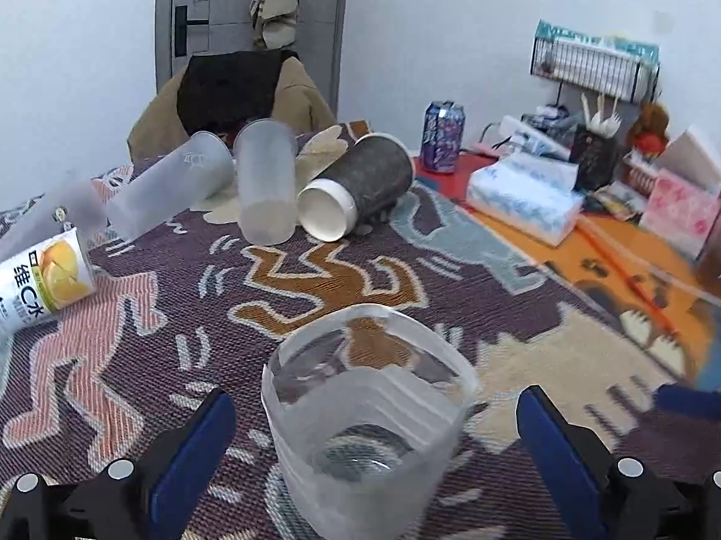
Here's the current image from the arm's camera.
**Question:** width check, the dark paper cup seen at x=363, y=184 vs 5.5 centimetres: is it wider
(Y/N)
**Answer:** Y.

